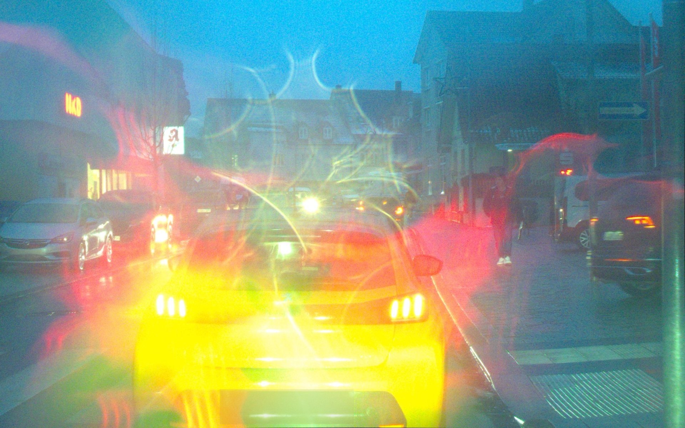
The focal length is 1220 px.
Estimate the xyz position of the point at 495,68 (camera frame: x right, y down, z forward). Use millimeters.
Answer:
(8071, -7291, 63461)

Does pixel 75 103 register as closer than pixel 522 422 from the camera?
No

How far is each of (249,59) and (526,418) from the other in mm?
3814

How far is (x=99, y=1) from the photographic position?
228 feet

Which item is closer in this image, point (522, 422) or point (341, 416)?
point (341, 416)

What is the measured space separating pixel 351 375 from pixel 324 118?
127 centimetres

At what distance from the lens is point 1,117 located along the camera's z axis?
35.2 m

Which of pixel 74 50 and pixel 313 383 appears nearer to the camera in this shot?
pixel 313 383

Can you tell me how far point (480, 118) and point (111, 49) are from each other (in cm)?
2221

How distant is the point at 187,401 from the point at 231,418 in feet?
0.79

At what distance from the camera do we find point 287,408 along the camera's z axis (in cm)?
599

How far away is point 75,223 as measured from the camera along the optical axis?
2418 centimetres

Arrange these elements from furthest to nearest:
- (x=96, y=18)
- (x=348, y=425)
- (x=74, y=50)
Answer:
1. (x=96, y=18)
2. (x=74, y=50)
3. (x=348, y=425)

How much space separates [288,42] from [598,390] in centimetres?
453

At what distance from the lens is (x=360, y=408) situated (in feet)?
19.6

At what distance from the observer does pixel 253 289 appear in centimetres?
609

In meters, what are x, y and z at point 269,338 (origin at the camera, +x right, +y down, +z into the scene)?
(-0.35, 0.63, 6.02)

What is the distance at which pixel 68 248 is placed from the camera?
23.8 m

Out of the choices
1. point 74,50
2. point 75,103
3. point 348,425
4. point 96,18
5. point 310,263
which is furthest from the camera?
point 96,18

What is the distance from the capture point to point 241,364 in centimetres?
605

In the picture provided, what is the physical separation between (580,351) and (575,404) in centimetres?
245

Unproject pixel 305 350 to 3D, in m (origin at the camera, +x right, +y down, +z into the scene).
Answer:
(-0.17, 0.69, 6.01)

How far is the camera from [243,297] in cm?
612
